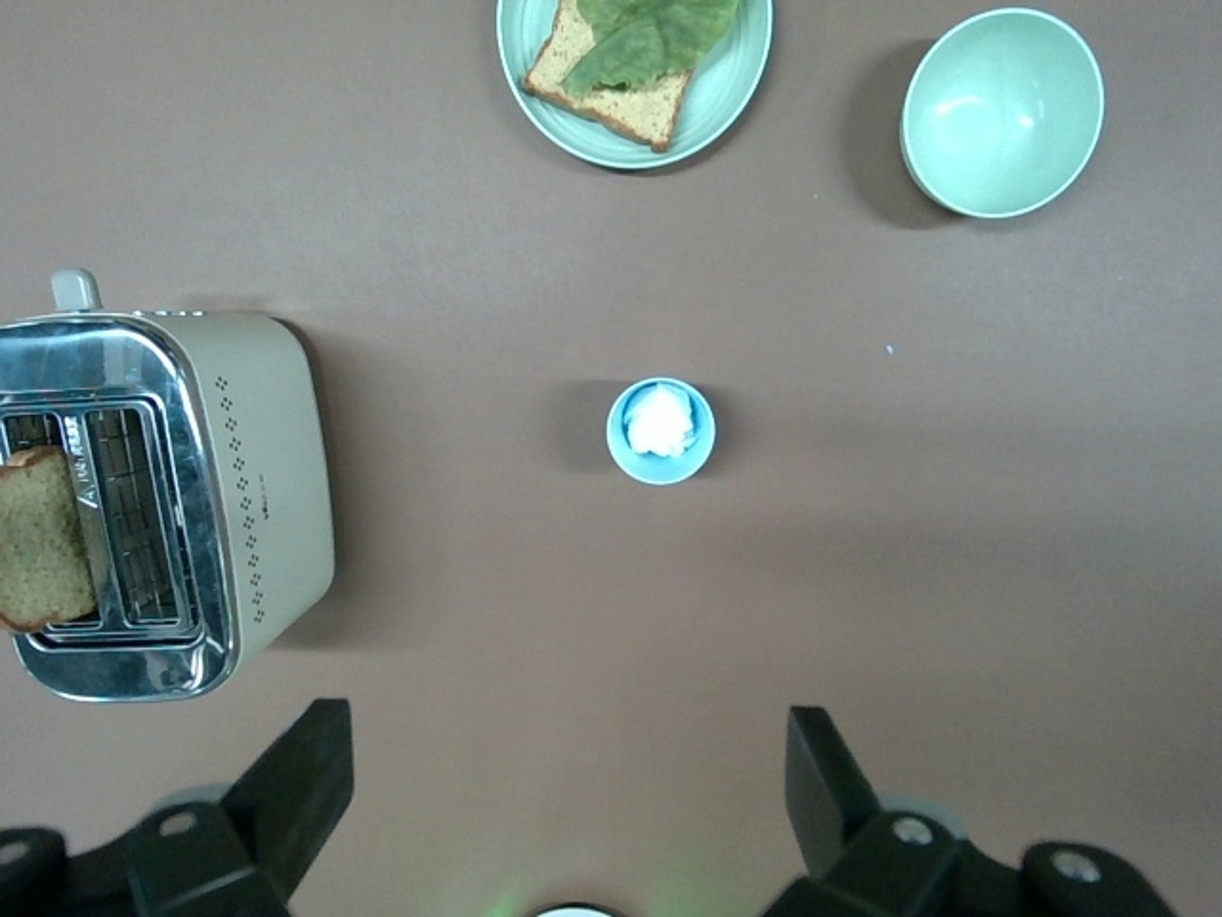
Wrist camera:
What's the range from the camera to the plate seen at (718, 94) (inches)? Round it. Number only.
22

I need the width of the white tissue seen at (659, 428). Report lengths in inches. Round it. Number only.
2

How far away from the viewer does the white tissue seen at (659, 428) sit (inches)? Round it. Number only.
23

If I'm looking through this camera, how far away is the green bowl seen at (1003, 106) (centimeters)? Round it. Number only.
54

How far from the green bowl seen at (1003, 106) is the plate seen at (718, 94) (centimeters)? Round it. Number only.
21

